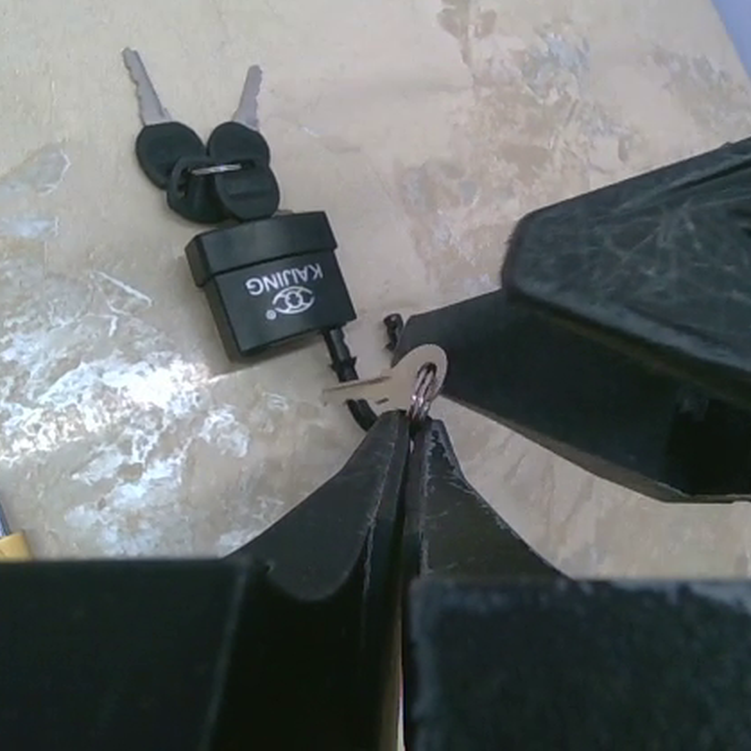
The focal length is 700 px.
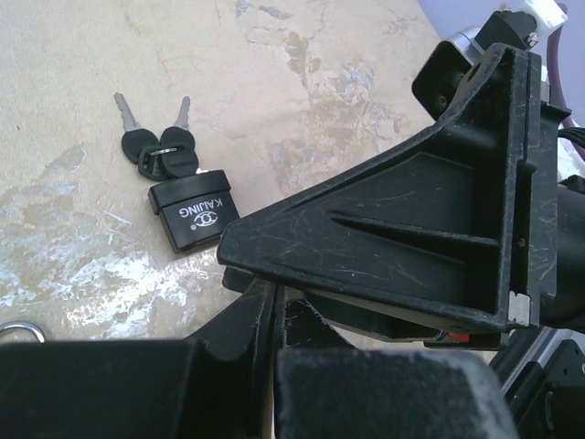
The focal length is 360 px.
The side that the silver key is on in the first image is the left.
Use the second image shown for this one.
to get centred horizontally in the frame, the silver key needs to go right.
